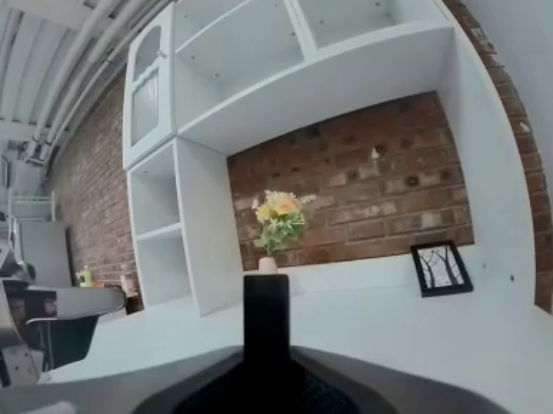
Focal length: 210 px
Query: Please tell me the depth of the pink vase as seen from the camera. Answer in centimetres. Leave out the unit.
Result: 57.5
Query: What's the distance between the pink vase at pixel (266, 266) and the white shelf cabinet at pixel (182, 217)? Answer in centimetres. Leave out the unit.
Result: 25.7
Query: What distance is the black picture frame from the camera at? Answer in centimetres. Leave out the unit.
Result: 35.8
